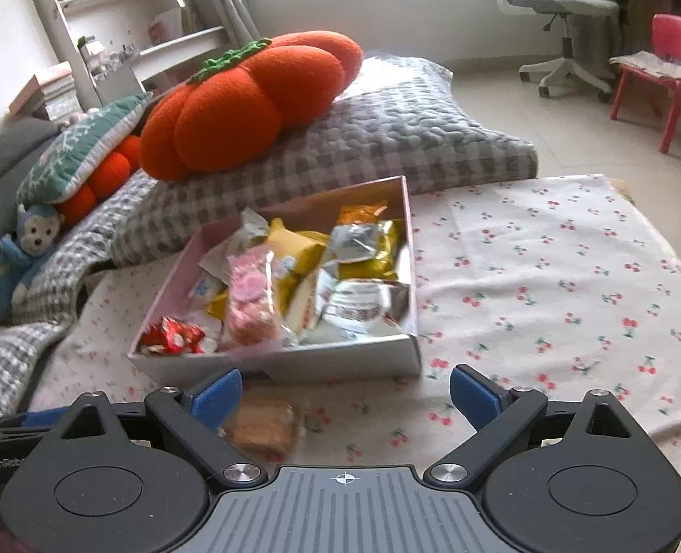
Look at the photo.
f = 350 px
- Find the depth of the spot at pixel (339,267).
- 0.29 m
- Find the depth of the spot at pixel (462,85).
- 1.64 m
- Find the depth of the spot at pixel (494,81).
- 1.59 m
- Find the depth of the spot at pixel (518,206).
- 0.32 m
